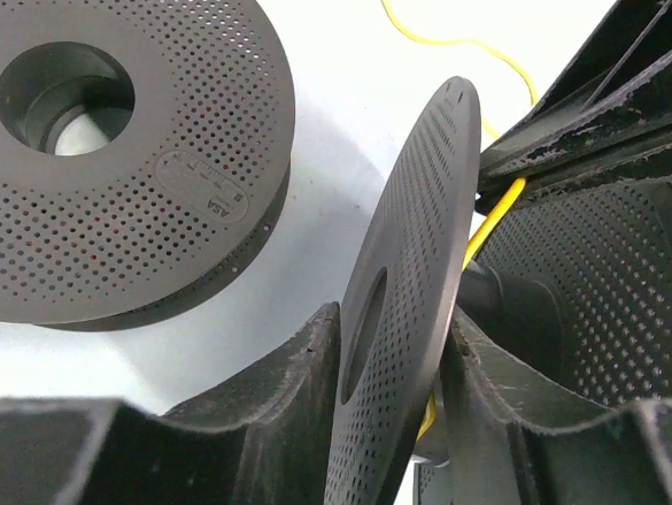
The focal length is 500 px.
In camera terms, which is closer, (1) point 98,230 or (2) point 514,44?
(1) point 98,230

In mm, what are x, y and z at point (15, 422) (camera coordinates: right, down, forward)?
(-22, 12, 36)

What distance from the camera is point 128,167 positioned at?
227mm

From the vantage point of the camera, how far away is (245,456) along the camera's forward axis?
0.167 feet

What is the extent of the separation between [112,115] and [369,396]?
0.25m

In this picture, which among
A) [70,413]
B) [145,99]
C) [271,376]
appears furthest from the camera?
[145,99]

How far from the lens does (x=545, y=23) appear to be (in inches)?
13.95

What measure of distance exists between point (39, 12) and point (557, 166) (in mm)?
238

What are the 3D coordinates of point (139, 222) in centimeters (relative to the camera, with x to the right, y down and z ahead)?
(-8.4, -1.3, 22.4)

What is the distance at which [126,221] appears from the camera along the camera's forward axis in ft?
0.73

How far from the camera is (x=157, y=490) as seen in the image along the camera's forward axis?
0.134ft

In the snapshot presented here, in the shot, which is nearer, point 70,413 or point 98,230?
point 70,413

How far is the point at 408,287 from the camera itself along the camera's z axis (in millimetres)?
117

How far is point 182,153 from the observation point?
231 mm

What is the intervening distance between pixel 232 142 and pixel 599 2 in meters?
0.32

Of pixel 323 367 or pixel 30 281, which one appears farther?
pixel 30 281

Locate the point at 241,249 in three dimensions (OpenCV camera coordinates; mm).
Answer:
(-52, -2, 288)

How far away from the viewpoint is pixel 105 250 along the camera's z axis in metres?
0.22

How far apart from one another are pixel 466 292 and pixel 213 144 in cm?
13.6

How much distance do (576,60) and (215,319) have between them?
8.65 inches

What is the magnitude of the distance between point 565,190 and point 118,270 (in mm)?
178

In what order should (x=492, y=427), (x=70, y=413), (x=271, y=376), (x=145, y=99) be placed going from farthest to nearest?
(x=145, y=99) > (x=271, y=376) > (x=492, y=427) > (x=70, y=413)

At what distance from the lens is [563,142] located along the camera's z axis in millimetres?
113
